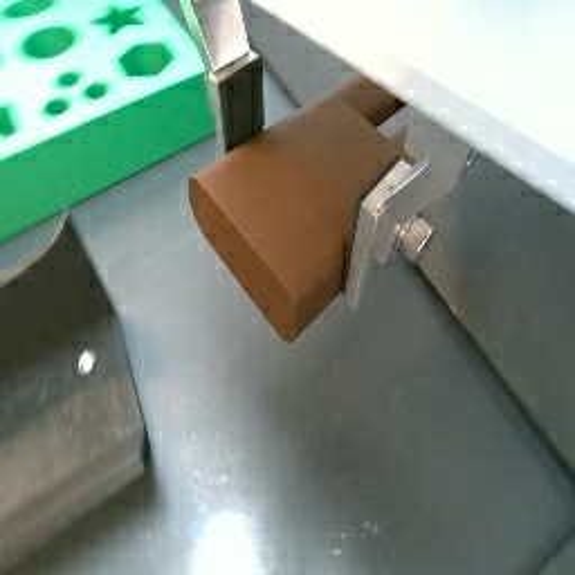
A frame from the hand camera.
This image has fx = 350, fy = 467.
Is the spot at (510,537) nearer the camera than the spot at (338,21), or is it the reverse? The spot at (338,21).
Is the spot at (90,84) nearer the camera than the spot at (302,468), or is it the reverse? The spot at (302,468).
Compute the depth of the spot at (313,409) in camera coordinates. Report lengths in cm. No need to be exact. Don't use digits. Twenty-two centimetres.
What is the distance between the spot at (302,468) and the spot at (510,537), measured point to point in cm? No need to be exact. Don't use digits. Eleven centimetres.
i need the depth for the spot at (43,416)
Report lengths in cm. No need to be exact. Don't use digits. Twenty-one centimetres.
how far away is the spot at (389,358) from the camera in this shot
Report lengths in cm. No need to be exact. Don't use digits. Twenty-three centimetres.
